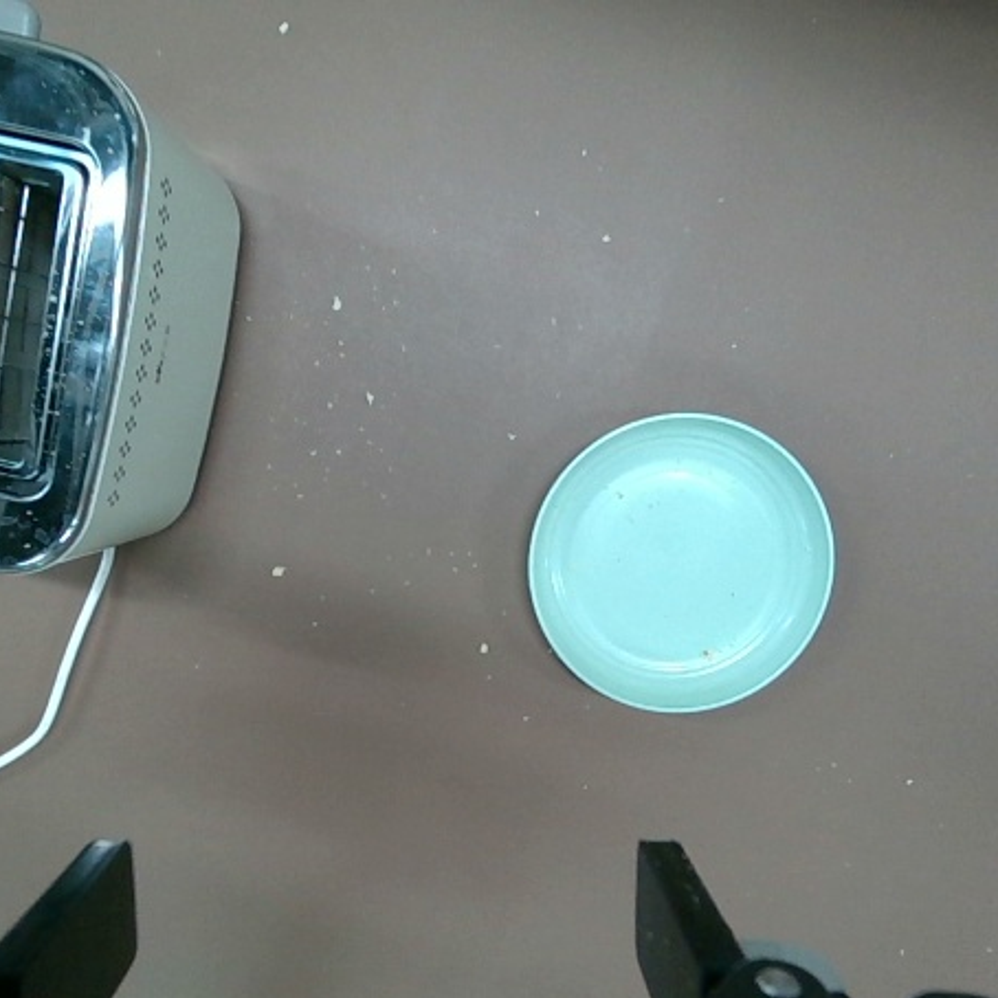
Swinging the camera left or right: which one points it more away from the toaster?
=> right
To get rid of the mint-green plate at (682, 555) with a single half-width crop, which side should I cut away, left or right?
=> right
